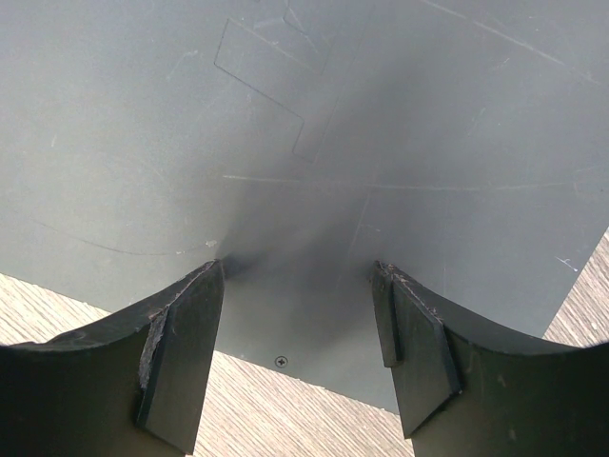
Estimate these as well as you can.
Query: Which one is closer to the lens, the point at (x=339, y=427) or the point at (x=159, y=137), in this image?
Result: the point at (x=159, y=137)
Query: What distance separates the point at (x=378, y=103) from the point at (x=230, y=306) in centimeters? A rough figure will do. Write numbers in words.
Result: ten centimetres
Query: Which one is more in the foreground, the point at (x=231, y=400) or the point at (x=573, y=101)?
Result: the point at (x=573, y=101)
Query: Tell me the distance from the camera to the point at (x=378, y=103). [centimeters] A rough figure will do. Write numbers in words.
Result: fourteen centimetres
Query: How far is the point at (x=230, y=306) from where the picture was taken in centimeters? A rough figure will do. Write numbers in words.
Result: sixteen centimetres
